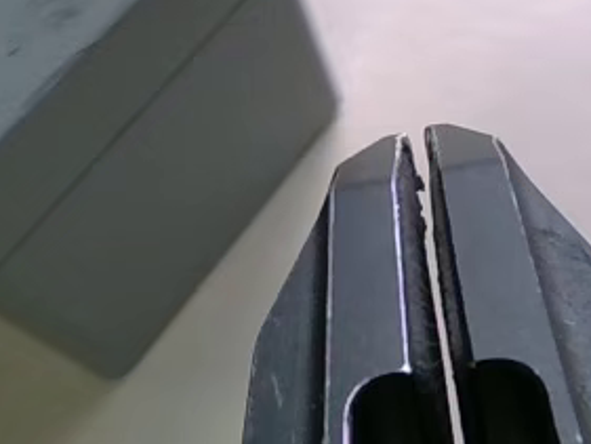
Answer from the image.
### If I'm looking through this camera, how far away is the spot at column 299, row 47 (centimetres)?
14.4 cm

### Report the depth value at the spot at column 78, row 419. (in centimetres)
14.7 cm

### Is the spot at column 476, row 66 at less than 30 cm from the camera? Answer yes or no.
yes

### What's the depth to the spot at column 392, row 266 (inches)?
2.9 in

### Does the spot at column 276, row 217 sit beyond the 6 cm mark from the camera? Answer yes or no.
yes

